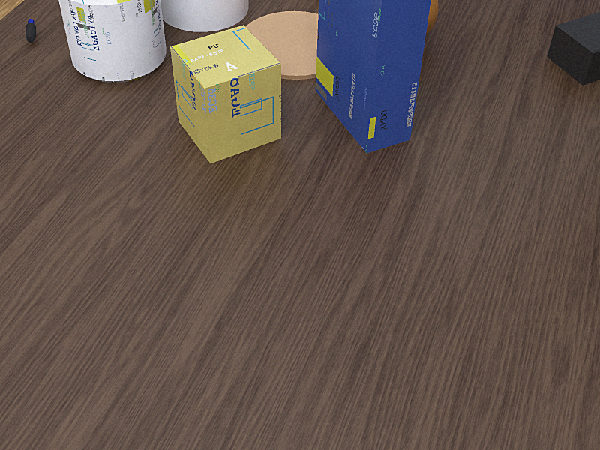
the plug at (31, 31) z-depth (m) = 0.728
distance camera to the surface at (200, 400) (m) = 0.476
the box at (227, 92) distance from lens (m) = 0.583
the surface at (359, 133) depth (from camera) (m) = 0.632
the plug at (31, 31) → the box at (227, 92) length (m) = 0.251
